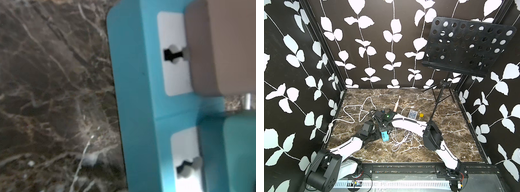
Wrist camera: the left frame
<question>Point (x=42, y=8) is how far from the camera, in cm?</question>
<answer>8.9 centimetres</answer>
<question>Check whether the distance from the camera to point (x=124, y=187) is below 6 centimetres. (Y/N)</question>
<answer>N</answer>
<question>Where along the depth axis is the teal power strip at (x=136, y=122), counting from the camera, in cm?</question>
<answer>8.9 centimetres</answer>
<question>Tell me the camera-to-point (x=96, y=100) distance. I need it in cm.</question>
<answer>10.0 centimetres</answer>
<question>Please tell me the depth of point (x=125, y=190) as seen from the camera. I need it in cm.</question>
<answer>10.6 centimetres</answer>
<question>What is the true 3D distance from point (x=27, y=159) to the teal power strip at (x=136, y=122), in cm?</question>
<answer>5.1 centimetres</answer>
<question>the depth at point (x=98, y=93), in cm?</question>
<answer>10.1 centimetres</answer>
